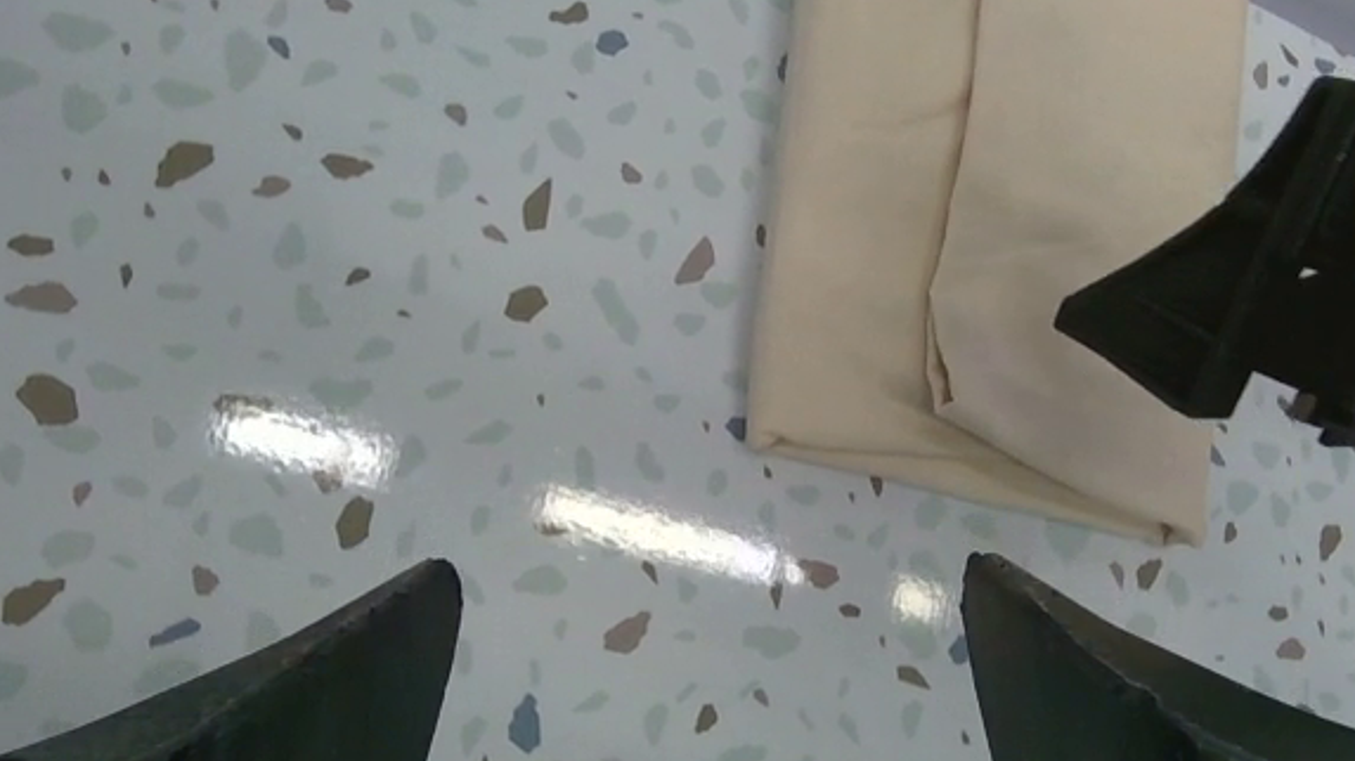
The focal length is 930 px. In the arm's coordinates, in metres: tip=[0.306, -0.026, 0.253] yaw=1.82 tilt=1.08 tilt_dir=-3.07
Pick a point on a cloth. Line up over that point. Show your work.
Cloth: pixel (1034, 161)
Going straight down, the gripper lands at: (542, 595)
Offset right in the picture ~ 0.223 m
Offset up in the picture ~ 0.211 m
Picture right, in the arm's axes = (cos(yaw), sin(yaw)) = (cos(1.82), sin(1.82)) = (-0.247, 0.969)
Picture up, in the arm's axes = (-sin(yaw), cos(yaw)) = (-0.969, -0.247)
Move = offset right * picture right + offset up * picture up = 0.223 * (-0.247, 0.969) + 0.211 * (-0.969, -0.247) = (-0.260, 0.164) m
Target = tip + move = (0.306, -0.026) + (-0.260, 0.164) = (0.046, 0.138) m
Distance to move = sqrt((-0.260)**2 + 0.164**2) = 0.307 m
Lined up before moving (within 0.02 m)? 0.307 >= 0.02, so no
